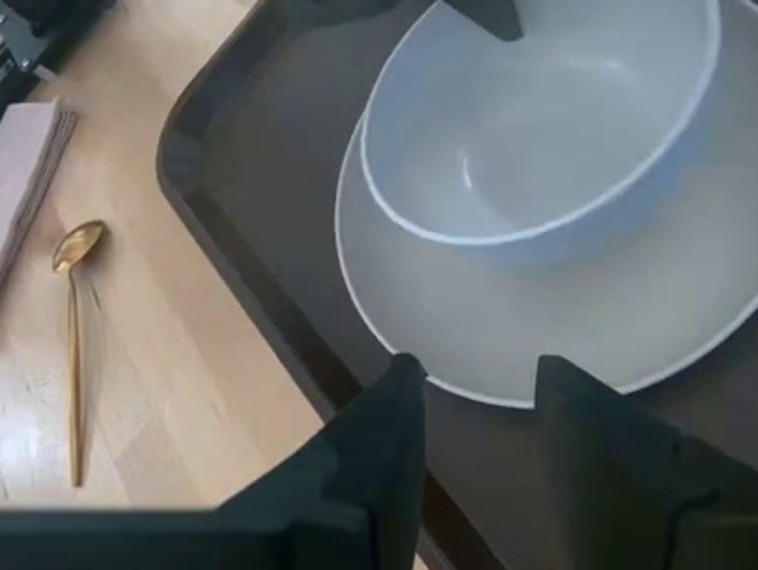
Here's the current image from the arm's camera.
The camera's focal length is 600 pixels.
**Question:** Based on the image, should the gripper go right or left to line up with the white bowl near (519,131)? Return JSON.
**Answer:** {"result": "right"}

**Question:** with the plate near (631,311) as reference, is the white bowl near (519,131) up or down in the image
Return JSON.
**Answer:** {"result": "up"}

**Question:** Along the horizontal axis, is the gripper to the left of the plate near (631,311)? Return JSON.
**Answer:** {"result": true}

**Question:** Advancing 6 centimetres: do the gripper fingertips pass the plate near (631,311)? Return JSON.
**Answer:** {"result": false}

